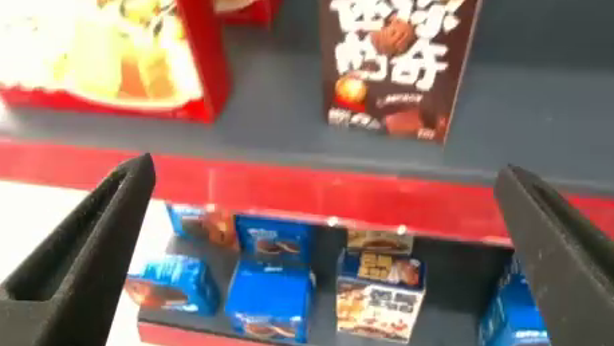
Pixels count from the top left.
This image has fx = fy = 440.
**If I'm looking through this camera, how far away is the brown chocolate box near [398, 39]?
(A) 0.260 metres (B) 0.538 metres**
A

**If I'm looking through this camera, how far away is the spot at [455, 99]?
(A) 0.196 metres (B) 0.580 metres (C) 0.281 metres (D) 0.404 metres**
C

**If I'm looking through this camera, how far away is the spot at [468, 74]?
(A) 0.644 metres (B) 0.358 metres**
B

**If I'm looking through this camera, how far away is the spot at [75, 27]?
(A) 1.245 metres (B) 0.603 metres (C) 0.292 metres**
C

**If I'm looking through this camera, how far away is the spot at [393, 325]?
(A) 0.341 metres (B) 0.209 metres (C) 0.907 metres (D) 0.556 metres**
D

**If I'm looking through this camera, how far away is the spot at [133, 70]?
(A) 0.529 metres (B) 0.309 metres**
B

